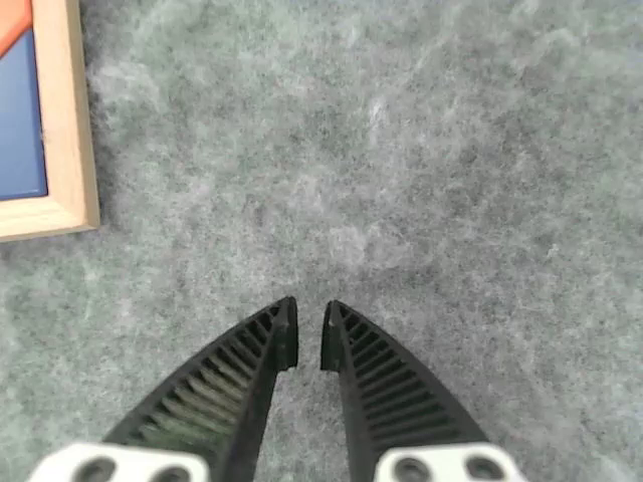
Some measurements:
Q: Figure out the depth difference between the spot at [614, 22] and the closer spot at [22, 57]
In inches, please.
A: about 1.0 inches
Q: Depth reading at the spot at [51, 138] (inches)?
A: about 5.0 inches
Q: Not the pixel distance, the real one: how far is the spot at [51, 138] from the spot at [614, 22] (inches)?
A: about 7.2 inches
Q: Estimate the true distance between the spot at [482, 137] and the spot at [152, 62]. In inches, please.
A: about 4.2 inches
